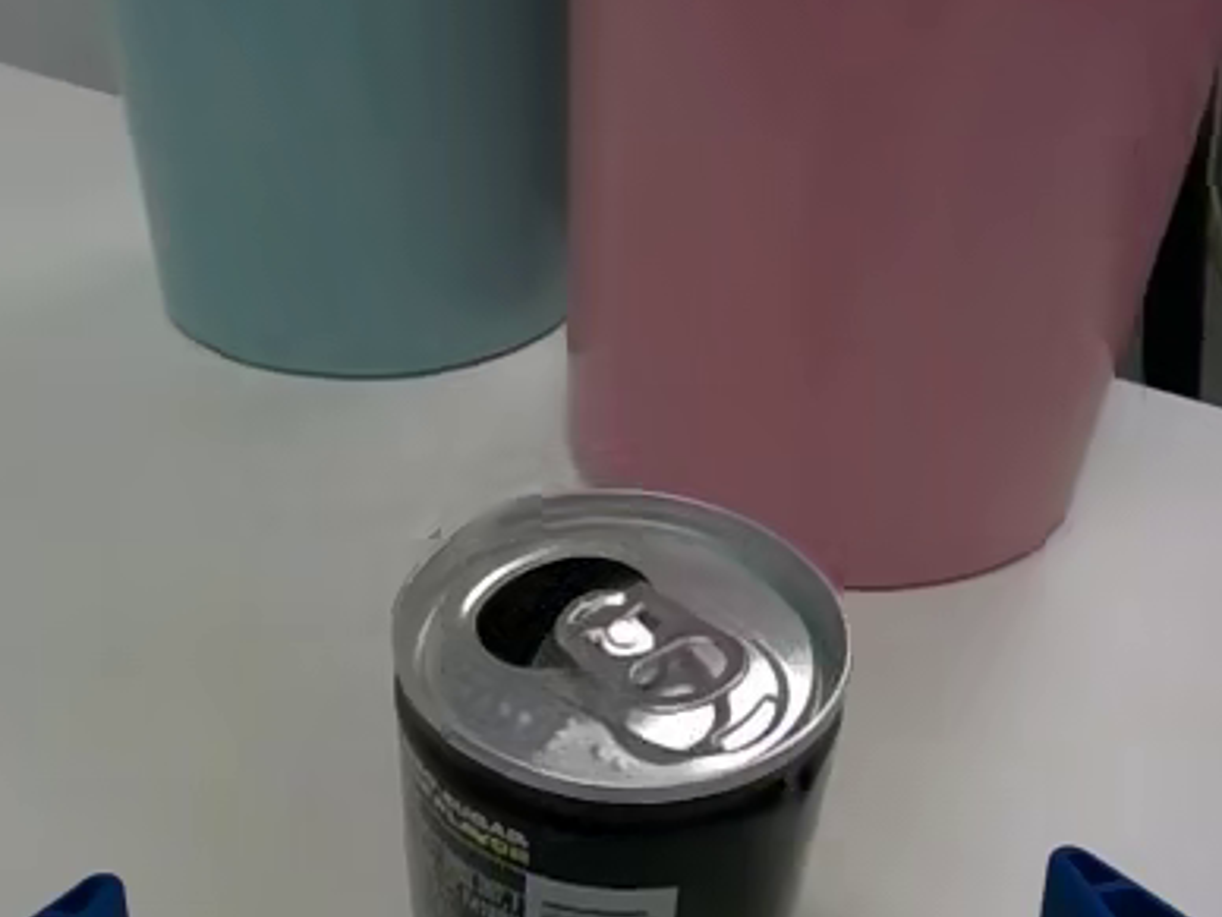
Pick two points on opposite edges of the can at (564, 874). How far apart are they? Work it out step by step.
Real size ≈ 4.6 cm
Endpoints: (411, 874), (798, 874)
Size in the image = 798 − 411 = 387 px
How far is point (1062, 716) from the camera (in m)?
0.279
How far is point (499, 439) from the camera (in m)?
0.366
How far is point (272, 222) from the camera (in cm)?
36.2
